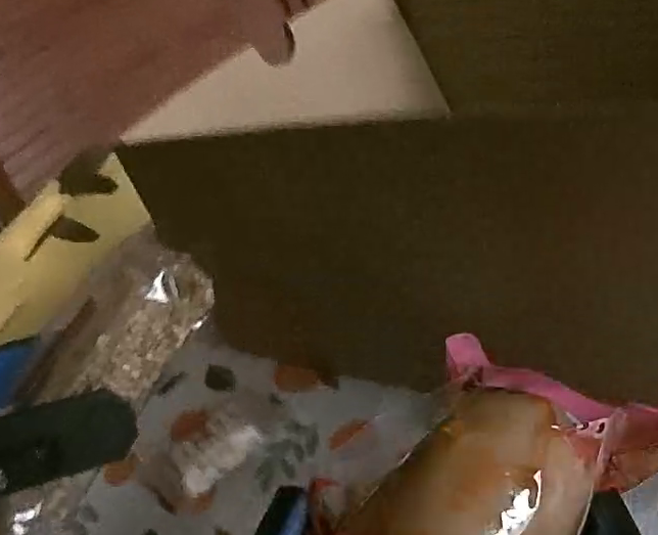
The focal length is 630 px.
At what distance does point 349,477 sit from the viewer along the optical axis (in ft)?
0.752

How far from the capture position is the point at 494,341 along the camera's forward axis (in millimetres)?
207

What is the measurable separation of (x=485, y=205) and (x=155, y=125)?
0.559ft

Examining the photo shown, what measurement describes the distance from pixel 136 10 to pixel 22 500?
913 millimetres

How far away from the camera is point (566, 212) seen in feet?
0.510

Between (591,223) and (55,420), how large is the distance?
0.473 ft

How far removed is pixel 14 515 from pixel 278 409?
14.9 cm

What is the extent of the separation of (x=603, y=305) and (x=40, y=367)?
0.165 metres

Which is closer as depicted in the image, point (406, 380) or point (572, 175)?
point (572, 175)

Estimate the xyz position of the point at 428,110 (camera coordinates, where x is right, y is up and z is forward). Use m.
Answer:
(0.065, 0.108, 0.420)

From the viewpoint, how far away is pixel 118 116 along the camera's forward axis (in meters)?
0.898

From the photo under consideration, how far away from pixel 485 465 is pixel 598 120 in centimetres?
8.4

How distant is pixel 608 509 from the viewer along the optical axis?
9.6 cm

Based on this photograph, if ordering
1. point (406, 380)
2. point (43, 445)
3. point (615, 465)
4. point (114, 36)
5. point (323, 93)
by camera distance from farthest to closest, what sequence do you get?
1. point (114, 36)
2. point (323, 93)
3. point (406, 380)
4. point (43, 445)
5. point (615, 465)

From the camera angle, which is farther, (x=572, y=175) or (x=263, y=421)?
(x=263, y=421)

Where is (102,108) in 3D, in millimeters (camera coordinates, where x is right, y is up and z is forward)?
(-340, 237, 875)

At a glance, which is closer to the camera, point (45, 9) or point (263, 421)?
point (263, 421)

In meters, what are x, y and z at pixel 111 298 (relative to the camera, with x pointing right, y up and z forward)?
(-0.056, -0.007, 0.156)

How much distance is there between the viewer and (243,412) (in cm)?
27.7

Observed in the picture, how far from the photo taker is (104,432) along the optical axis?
0.491 ft

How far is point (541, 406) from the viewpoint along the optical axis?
109 millimetres

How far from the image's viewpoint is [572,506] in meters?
0.097

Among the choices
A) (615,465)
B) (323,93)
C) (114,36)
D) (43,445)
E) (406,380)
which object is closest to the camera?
(615,465)
